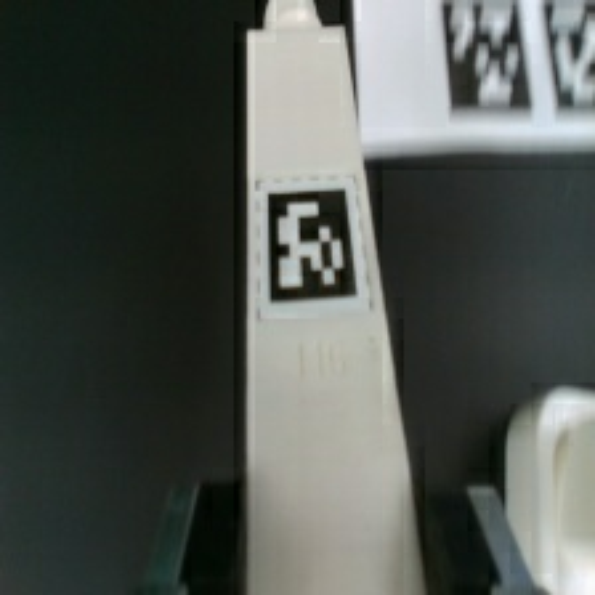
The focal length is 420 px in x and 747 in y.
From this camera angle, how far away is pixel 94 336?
8.46 inches

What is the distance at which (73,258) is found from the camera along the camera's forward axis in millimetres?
221

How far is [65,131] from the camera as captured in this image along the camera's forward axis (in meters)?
0.234

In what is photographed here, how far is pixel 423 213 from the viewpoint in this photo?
0.228 m

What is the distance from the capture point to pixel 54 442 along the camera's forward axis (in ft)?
0.676

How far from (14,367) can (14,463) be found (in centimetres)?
2.7

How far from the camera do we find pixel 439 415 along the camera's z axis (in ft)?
0.690

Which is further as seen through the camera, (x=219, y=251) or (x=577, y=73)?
(x=577, y=73)

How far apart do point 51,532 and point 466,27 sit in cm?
26.8

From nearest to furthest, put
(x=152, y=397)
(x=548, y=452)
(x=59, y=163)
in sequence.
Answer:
(x=548, y=452) < (x=152, y=397) < (x=59, y=163)

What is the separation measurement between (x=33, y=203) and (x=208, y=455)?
12.4cm

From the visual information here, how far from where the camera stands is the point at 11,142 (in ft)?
0.764

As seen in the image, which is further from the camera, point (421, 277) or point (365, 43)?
point (365, 43)

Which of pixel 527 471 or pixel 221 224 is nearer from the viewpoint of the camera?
pixel 527 471

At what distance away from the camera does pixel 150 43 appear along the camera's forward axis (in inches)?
9.61

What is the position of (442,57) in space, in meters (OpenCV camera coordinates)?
(0.081, -0.077, 0.244)

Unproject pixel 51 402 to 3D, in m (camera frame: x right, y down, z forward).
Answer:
(-0.124, 0.031, 0.209)

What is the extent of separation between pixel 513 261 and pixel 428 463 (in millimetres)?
78

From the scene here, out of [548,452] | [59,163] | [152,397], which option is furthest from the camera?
[59,163]

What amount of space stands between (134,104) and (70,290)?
0.219ft

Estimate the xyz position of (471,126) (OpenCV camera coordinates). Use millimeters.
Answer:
(95, -53, 236)

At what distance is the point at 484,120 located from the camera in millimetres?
237

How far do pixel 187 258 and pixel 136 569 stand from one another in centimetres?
8.8
